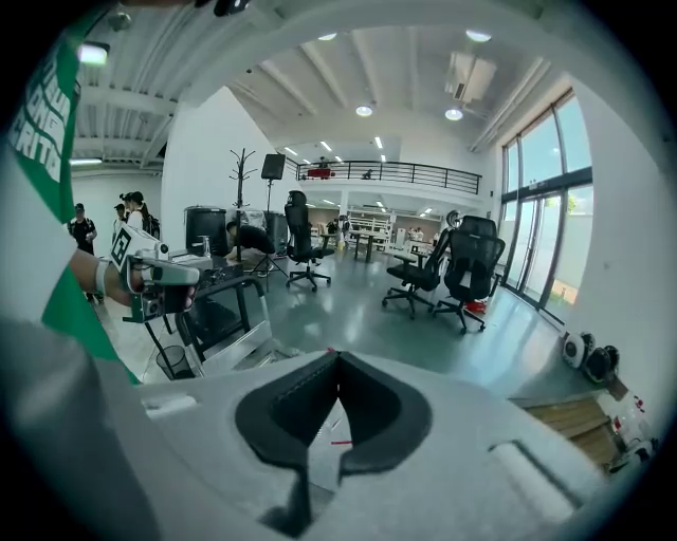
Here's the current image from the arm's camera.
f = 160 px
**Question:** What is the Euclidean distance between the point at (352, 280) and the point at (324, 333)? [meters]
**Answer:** Approx. 1.320 meters

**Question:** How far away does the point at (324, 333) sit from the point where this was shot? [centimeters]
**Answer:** Approx. 134.8 centimeters

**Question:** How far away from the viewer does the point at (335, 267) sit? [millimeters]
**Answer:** Approx. 3103 millimeters

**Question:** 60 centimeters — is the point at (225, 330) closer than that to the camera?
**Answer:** No

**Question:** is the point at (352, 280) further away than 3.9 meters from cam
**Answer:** No

